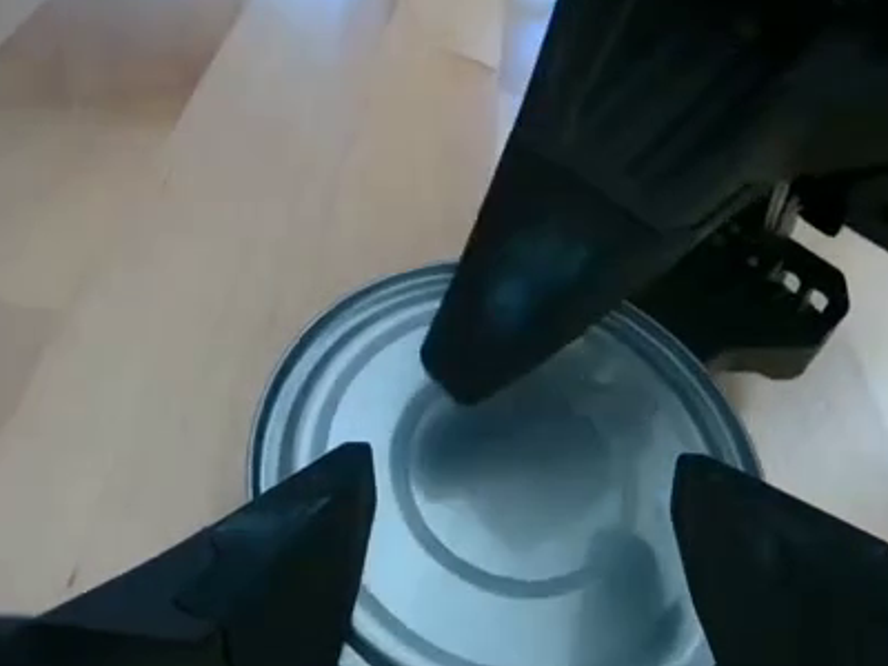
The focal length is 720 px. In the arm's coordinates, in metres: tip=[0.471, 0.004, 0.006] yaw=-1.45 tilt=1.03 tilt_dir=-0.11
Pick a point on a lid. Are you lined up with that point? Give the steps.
Lid: at (509, 511)
Spot straight below the gripper: (495, 505)
Offset right in the image ≈ 0.003 m
Offset up in the image ≈ -0.001 m
Image right, in the arm's axes = (cos(yaw), sin(yaw)) = (cos(-1.45), sin(-1.45)) = (0.121, -0.993)
Image up, in the arm's axes = (-sin(yaw), cos(yaw)) = (0.993, 0.121)
Move = offset right · image right + offset up · image up = 0.003 · (0.121, -0.993) + (-0.001) · (0.993, 0.121) = (-0.001, -0.003) m
Target = tip + move = (0.471, 0.004) + (-0.001, -0.003) = (0.470, 0.001) m
Length of the move = √((-0.001)² + (-0.003)²) = 0.003 m
Lined up (within 0.02 m)? 0.003 < 0.02, so yes
